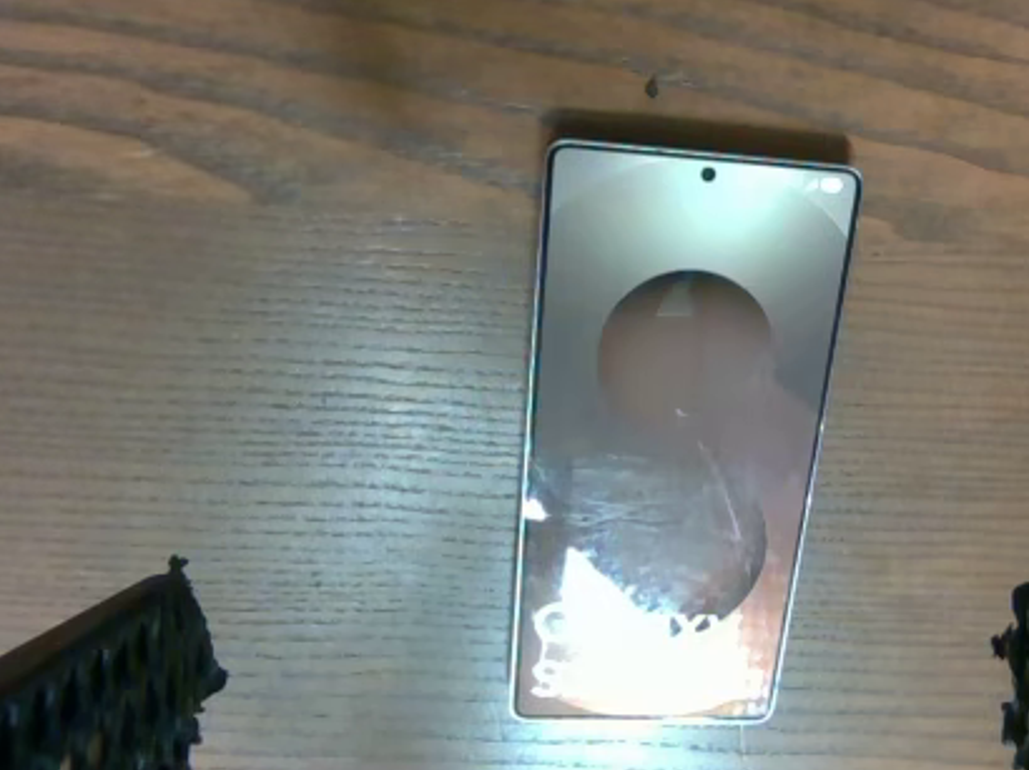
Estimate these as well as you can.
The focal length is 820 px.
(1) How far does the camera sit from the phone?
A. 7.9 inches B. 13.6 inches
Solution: A
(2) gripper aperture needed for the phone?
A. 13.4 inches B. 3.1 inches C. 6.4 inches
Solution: B
